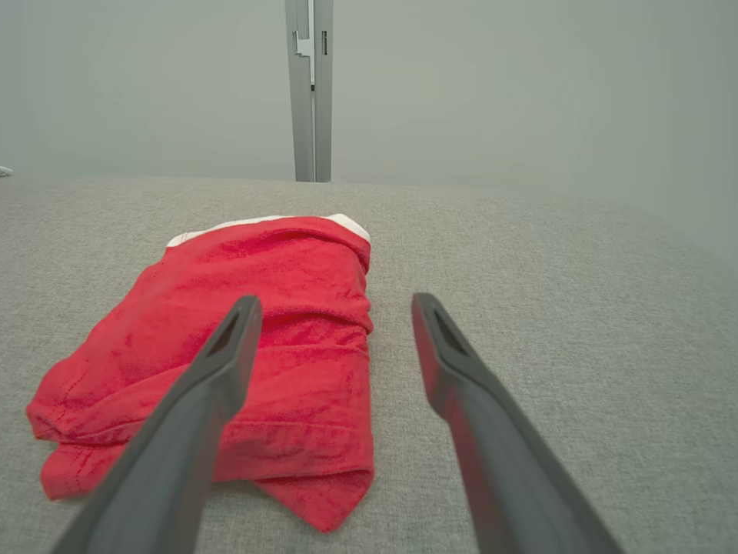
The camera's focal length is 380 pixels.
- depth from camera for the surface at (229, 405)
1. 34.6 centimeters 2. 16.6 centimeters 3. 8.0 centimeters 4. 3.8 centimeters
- 3. 8.0 centimeters
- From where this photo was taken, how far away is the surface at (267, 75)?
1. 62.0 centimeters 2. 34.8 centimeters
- 1. 62.0 centimeters
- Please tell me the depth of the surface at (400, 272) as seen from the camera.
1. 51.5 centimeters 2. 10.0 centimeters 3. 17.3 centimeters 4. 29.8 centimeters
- 4. 29.8 centimeters
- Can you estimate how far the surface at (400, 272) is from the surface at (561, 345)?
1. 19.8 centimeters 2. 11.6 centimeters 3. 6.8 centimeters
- 2. 11.6 centimeters
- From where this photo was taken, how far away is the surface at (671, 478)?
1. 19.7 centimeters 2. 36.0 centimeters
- 1. 19.7 centimeters
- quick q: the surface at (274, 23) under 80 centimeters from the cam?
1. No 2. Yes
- 2. Yes
